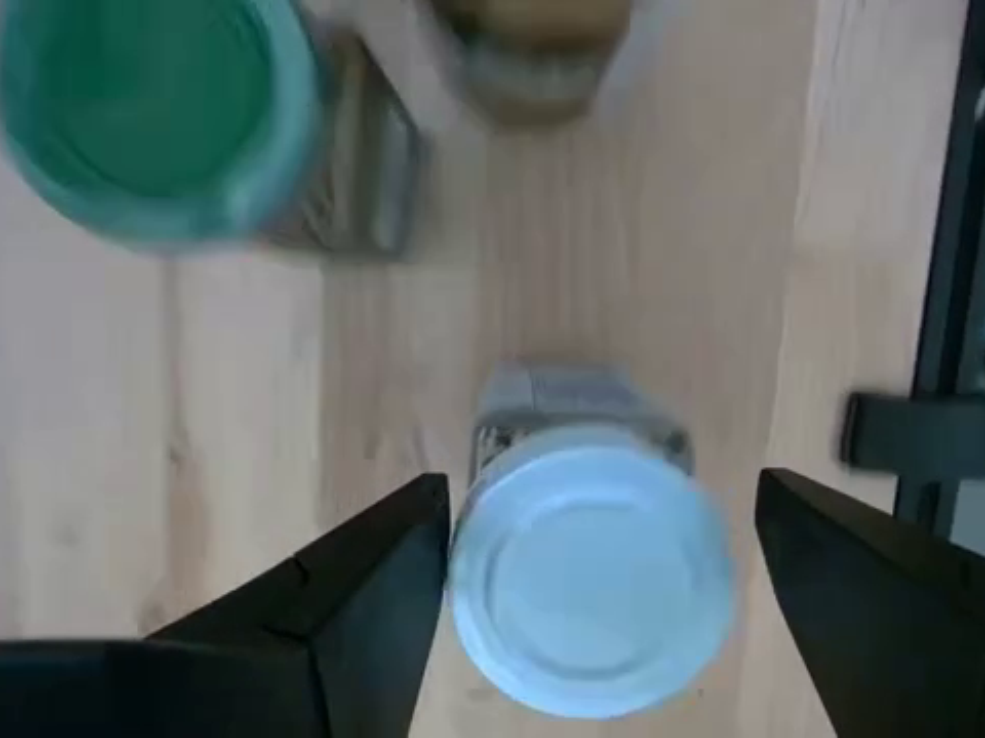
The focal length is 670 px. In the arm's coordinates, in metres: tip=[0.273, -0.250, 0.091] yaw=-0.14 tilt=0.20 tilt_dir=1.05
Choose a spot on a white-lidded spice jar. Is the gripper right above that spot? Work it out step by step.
White-lidded spice jar: at (589, 579)
Where the gripper would land: (598, 490)
Offset right in the picture ≈ -0.002 m
Offset up in the picture ≈ -0.011 m
Picture right, in the arm's axes = (cos(yaw), sin(yaw)) = (cos(-0.14), sin(-0.14)) = (0.990, -0.140)
Picture up, in the arm's axes = (-sin(yaw), cos(yaw)) = (0.140, 0.990)
Move = offset right · picture right + offset up · picture up = -0.002 · (0.990, -0.140) + (-0.011) · (0.140, 0.990) = (-0.004, -0.011) m
Goal = tip + move = (0.273, -0.250) + (-0.004, -0.011) = (0.269, -0.261) m
Length of the move = √((-0.004)² + (-0.011)²) = 0.012 m
Lined up (within 0.02 m)? 0.012 < 0.02, so yes
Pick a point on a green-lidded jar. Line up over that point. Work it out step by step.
Green-lidded jar: at (152, 103)
Where the gripper would land: (598, 490)
Offset right in the picture ≈ -0.063 m
Offset up in the picture ≈ 0.059 m
Picture right, in the arm's axes = (cos(yaw), sin(yaw)) = (cos(-0.14), sin(-0.14)) = (0.990, -0.140)
Picture up, in the arm's axes = (-sin(yaw), cos(yaw)) = (0.140, 0.990)
Move = offset right · picture right + offset up · picture up = -0.063 · (0.990, -0.140) + 0.059 · (0.140, 0.990) = (-0.054, 0.067) m
Goal = tip + move = (0.273, -0.250) + (-0.054, 0.067) = (0.219, -0.183) m
Length of the move = √((-0.054)² + 0.067²) = 0.086 m
Already lined up (within 0.02 m)? 0.086 ≥ 0.02, so no
